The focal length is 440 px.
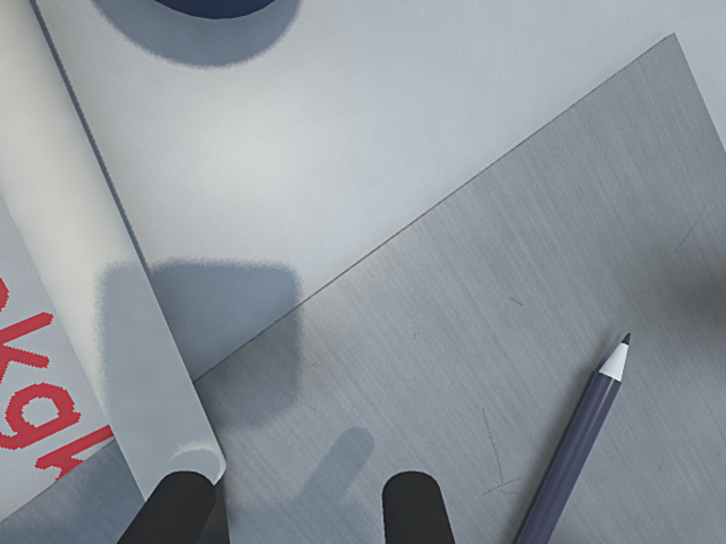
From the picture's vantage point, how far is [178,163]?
0.326 ft

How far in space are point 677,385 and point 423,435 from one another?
0.089m

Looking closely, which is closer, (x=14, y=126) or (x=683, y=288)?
(x=14, y=126)

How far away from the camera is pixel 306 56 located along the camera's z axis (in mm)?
105

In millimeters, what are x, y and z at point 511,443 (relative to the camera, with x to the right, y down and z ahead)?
(43, 50, 126)

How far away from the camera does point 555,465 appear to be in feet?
0.418

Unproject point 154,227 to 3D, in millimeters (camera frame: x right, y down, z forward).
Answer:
(-47, -10, 99)

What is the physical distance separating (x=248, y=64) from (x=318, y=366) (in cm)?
7.4

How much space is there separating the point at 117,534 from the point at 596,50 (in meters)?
0.177

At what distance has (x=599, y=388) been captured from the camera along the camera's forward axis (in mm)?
126

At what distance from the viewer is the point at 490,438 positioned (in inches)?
4.89

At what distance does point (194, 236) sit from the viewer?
101 millimetres

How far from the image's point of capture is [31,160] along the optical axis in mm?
75

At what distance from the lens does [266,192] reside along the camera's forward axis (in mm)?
105

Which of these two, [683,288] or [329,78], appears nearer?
[329,78]

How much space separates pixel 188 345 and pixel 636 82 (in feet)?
0.471

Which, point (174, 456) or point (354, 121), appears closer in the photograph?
point (174, 456)

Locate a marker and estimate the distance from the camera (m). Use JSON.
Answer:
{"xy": [96, 271], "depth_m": 0.080}
